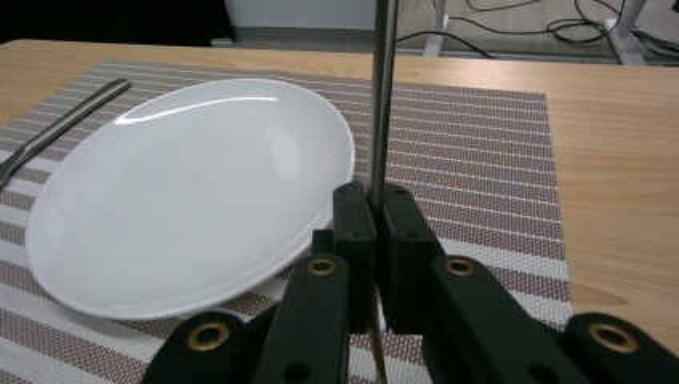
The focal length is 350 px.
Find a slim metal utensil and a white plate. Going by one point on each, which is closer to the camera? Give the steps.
Slim metal utensil: pixel (114, 88), depth: about 32.6 cm
White plate: pixel (183, 205), depth: about 21.8 cm
Comparison: 21.8 < 32.6
Answer: white plate
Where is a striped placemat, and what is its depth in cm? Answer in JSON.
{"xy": [470, 144], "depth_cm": 23.6}
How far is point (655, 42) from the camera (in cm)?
150.4
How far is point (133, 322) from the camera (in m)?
0.174
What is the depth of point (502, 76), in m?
0.288
